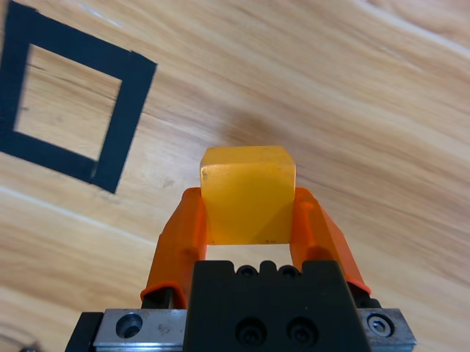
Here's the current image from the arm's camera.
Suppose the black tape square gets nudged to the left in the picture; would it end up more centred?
No

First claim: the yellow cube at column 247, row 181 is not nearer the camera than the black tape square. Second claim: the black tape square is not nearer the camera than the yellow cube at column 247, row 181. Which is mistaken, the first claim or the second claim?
The first claim

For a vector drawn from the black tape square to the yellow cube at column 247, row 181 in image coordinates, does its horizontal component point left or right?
Right

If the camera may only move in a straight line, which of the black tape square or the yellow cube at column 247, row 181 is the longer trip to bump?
The black tape square

